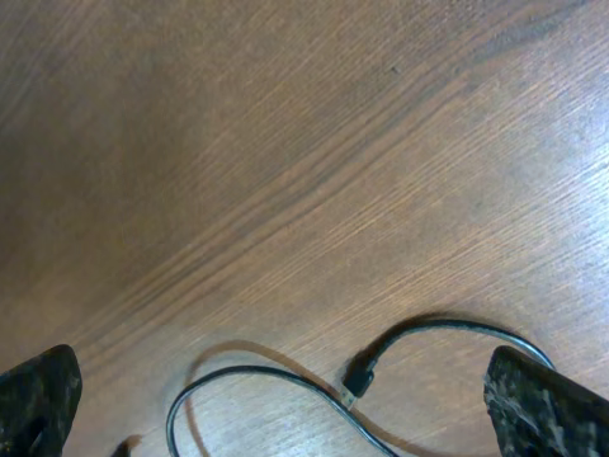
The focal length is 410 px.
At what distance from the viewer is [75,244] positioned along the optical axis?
29.1 centimetres

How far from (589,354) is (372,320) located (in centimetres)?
12.8

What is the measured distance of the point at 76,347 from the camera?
0.325 metres

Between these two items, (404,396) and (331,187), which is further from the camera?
(404,396)

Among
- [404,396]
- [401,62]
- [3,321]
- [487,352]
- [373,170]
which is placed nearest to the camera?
[401,62]

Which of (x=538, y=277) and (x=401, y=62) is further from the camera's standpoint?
(x=538, y=277)

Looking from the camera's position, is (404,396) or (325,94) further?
(404,396)

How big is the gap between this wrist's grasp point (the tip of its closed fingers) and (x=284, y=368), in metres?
0.212

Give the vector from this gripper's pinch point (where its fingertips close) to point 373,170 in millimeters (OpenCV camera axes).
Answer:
(45, -68, 143)

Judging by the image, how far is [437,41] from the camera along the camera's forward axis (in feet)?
0.694

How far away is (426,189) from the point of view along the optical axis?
9.33 inches

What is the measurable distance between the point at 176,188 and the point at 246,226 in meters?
0.052

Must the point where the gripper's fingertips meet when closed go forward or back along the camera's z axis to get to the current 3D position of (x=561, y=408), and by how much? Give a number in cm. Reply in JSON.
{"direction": "back", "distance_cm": 2.1}

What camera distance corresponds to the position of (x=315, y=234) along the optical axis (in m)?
0.257

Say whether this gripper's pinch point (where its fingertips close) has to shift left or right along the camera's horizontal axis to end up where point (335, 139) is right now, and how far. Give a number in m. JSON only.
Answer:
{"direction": "right", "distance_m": 0.023}

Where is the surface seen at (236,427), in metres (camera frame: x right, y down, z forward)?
(-0.054, 0.157, 0.323)

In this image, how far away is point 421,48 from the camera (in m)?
0.214

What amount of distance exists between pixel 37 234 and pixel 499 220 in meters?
0.314

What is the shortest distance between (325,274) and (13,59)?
0.803 ft

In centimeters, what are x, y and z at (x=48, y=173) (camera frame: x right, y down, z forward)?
(-17.9, -3.9, 27.6)

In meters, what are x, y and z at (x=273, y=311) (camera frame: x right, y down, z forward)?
(-0.022, 0.057, 0.281)

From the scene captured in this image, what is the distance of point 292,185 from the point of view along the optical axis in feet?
0.818

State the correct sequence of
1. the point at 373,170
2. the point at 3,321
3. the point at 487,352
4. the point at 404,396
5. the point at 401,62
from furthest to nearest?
the point at 3,321 → the point at 404,396 → the point at 487,352 → the point at 373,170 → the point at 401,62

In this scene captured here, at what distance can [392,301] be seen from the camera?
0.263 metres

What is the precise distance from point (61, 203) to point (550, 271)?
1.042 ft

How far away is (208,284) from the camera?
11.13 inches
